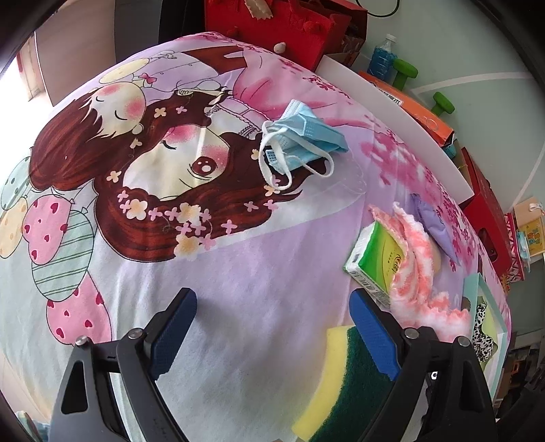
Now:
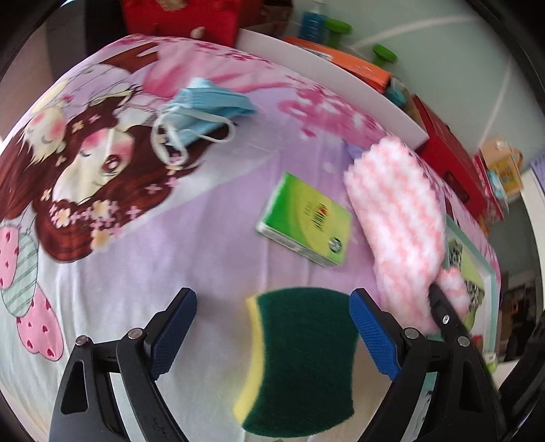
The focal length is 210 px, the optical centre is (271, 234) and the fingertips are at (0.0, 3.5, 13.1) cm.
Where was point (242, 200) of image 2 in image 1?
[335, 237]
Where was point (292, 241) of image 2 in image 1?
[374, 284]
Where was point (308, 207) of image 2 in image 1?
[389, 256]
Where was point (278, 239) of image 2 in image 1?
[361, 280]
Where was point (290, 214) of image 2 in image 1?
[378, 260]
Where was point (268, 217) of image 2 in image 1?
[361, 259]
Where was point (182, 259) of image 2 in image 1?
[278, 284]
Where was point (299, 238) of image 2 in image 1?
[380, 283]
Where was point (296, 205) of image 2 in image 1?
[382, 252]
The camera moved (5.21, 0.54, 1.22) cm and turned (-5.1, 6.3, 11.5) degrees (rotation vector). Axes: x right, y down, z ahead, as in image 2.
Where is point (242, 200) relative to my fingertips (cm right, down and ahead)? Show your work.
Match in image 1: (335, 237)
Lens distortion: small
Corrected for the turn = (335, 237) rotated by (5.1, -6.3, -11.5) degrees = (308, 208)
Parallax in x = 308 - 242 = 66 px
Pixels from centre = 308 - 271 = 37 px
Depth = (focal length × move right - pixels from centre × move ahead) / parallax = (210 × 5.21 - 37 × 1.22) / 66 = (1094.1 - 45.14) / 66 = 1048.96 / 66 = 15.9 cm
Right of the camera = (x - centre x) × depth / focal length = (242 - 271) × 15.9 / 210 = -2.2 cm
Down from the camera = (y - centre y) × depth / focal length = (200 - 234) × 15.9 / 210 = -2.6 cm
Offset = (right, down, depth) - fingertips = (-2.2, -2.6, 15.9) - (0.0, 3.5, 13.1) = (-2.2, -6.1, 2.8) cm
Between the fingers? no
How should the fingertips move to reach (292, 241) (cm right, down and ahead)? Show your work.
Match in image 1: (374, 284)
Lens distortion: too large to triangulate
Depth by eye ≈ 13.9 cm
Right of the camera = (x - centre x) × depth / focal length = (292 - 271) × 13.9 / 210 = 1.4 cm
Down from the camera = (y - centre y) × depth / focal length = (241 - 234) × 13.9 / 210 = 0.5 cm
Offset = (right, down, depth) - fingertips = (1.4, 0.5, 13.9) - (0.0, 3.5, 13.1) = (1.4, -3.0, 0.8) cm
Between the fingers? no
